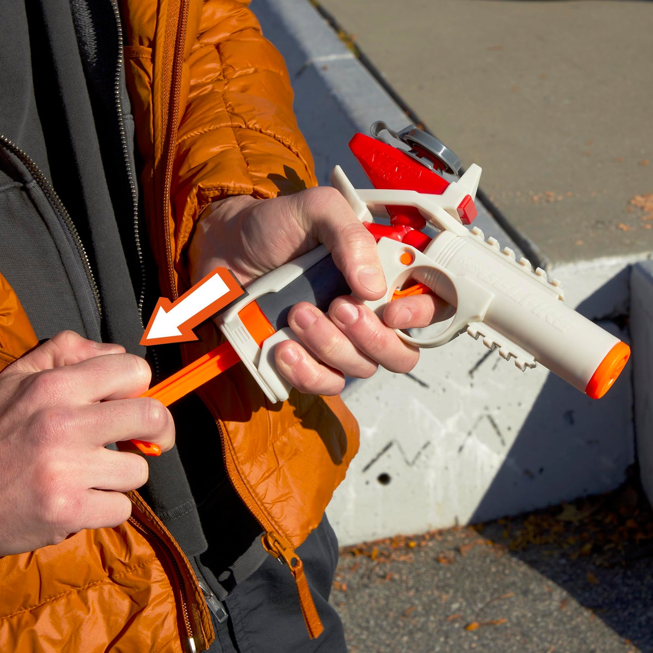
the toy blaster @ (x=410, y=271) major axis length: 22.3 centimeters
